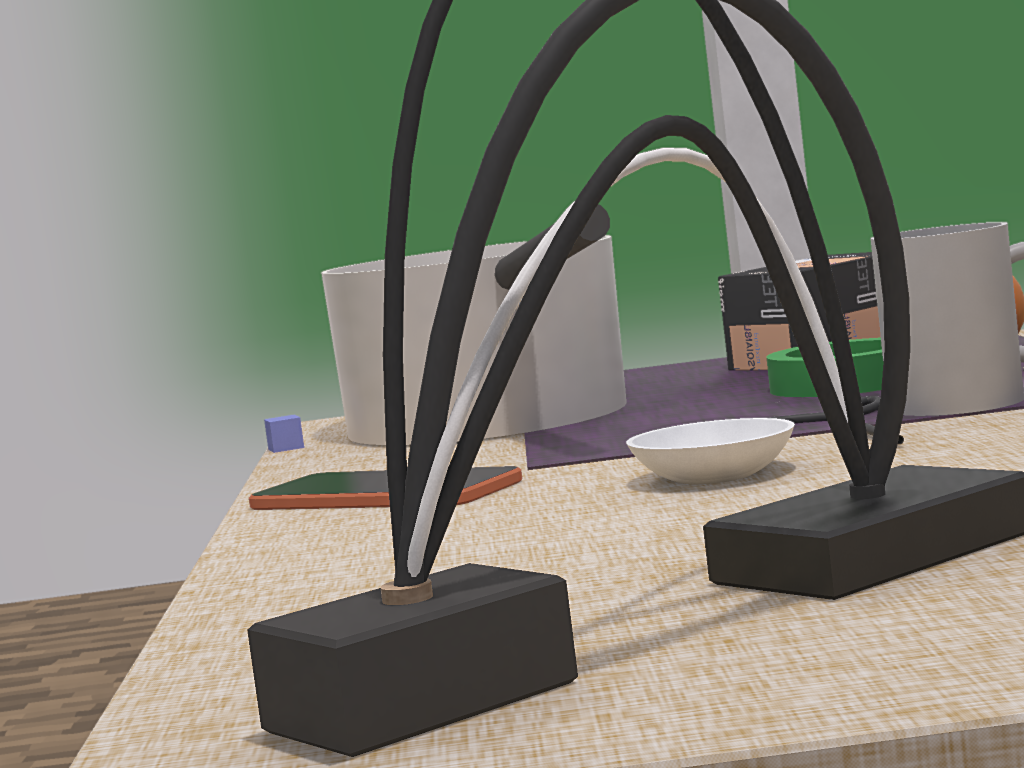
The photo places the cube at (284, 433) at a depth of 52.7 inches.
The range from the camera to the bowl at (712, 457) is 38.7 inches.
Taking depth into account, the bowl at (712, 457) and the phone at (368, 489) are 7.9 inches apart.
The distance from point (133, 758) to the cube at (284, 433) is 28.0 inches.
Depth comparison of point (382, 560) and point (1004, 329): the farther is point (1004, 329).
